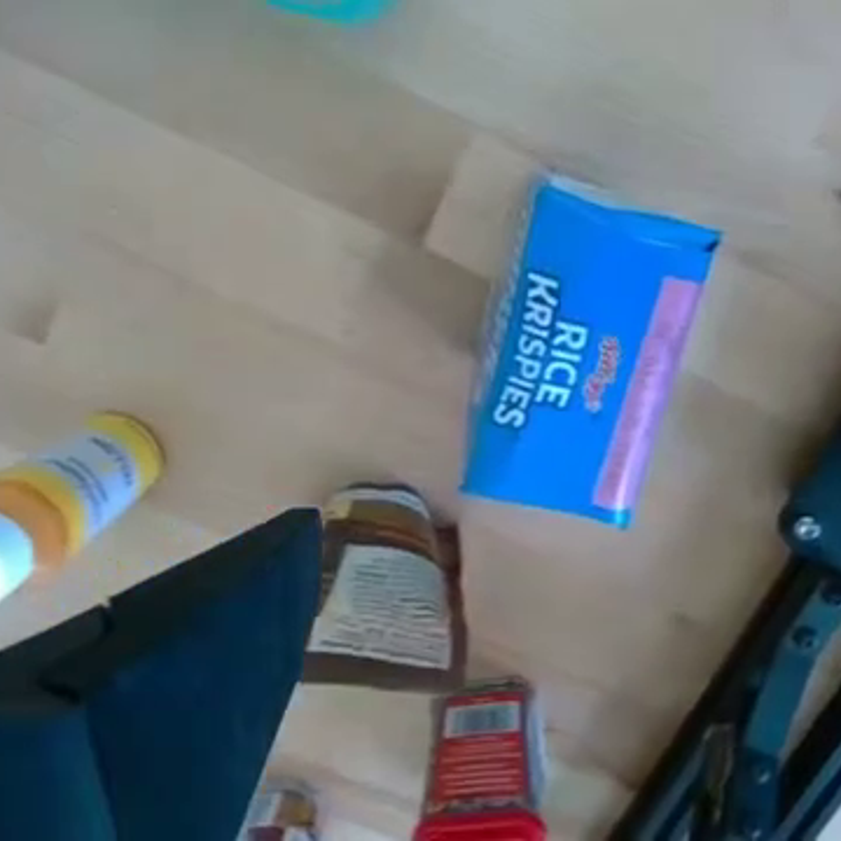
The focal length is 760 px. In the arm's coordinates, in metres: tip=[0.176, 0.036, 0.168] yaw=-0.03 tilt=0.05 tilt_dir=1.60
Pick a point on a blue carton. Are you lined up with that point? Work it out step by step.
Blue carton: at (589, 381)
Where the gripper would land: (574, 417)
Offset right in the picture ≈ 0.003 m
Offset up in the picture ≈ 0.008 m
Picture right, in the arm's axes = (cos(yaw), sin(yaw)) = (cos(-0.03), sin(-0.03)) = (1.000, -0.030)
Picture up, in the arm's axes = (-sin(yaw), cos(yaw)) = (0.030, 1.000)
Move = offset right · picture right + offset up · picture up = 0.003 · (1.000, -0.030) + 0.008 · (0.030, 1.000) = (0.003, 0.008) m
Goal = tip + move = (0.176, 0.036) + (0.003, 0.008) = (0.179, 0.044) m
Distance to move = √(0.003² + 0.008²) = 0.009 m
Lined up (within 0.02 m)? 0.009 < 0.02, so yes
